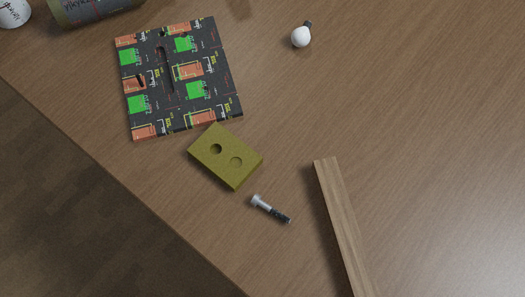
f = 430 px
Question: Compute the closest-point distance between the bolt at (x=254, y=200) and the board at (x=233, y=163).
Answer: ~22 millimetres.

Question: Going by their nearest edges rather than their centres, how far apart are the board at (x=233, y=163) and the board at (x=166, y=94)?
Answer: ~5 millimetres.

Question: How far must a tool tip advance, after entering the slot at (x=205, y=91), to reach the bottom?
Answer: ~4 millimetres.

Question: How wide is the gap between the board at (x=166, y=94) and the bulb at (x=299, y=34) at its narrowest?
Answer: ~94 millimetres.

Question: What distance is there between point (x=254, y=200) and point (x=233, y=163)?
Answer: ~55 millimetres.

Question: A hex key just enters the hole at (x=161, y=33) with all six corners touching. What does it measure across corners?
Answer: ~10 millimetres.

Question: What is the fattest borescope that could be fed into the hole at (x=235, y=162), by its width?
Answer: ~16 millimetres.

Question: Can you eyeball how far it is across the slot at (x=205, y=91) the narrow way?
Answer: ~9 millimetres.

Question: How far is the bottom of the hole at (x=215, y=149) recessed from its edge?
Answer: ~10 millimetres.

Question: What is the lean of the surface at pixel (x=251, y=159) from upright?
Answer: ~90 degrees.

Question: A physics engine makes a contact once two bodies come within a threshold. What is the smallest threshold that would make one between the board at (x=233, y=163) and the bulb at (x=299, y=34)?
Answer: ~160 millimetres.

